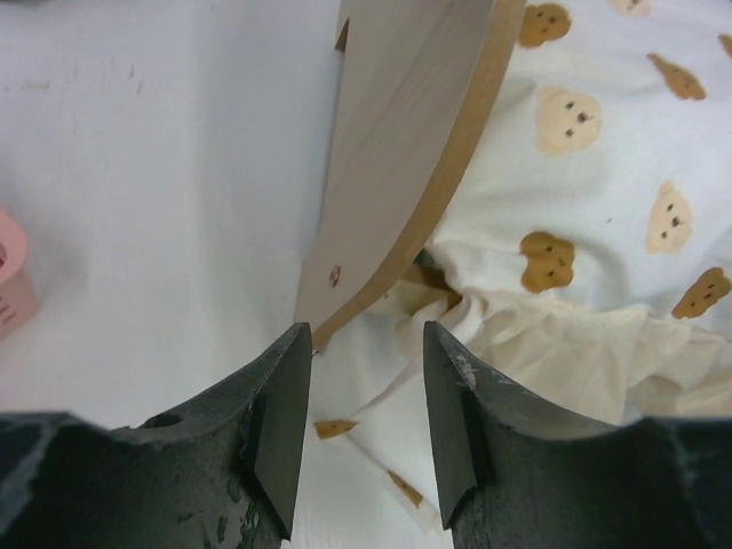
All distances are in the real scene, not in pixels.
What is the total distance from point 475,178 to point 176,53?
0.970 ft

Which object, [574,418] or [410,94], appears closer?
[574,418]

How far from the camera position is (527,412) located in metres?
0.076

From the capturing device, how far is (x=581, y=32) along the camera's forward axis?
25.1 centimetres

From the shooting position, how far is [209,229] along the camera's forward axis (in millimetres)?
328

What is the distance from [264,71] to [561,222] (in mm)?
309

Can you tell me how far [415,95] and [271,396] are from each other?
5.95 inches

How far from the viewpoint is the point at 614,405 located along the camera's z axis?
27.1 cm

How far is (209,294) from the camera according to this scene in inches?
12.28

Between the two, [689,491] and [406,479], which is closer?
[689,491]

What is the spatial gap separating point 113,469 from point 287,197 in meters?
0.337

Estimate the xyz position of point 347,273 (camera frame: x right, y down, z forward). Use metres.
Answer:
(-0.013, 0.000, 0.229)

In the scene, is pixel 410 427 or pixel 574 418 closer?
pixel 574 418

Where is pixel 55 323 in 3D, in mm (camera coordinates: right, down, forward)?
(-193, 30, 268)

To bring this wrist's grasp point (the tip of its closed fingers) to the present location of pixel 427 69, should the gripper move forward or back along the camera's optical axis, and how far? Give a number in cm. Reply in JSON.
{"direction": "forward", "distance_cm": 3.7}

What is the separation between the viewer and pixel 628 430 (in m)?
0.036

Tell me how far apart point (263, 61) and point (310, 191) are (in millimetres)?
136

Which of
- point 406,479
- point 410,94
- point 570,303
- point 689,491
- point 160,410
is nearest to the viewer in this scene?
point 689,491

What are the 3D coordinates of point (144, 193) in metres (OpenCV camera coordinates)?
(-0.164, -0.057, 0.318)

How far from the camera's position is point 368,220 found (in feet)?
0.710

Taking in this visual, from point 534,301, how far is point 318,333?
11.9 centimetres

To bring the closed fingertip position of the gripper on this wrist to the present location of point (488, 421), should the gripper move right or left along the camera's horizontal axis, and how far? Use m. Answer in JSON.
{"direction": "right", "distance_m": 0.021}

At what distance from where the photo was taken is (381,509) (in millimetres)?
307

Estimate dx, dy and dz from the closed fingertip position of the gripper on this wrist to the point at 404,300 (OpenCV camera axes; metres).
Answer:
(0.020, -0.004, 0.099)

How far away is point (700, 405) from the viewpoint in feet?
1.102

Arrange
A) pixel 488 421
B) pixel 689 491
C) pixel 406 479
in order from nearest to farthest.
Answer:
pixel 689 491 < pixel 488 421 < pixel 406 479

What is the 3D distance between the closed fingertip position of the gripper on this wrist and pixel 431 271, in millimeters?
95
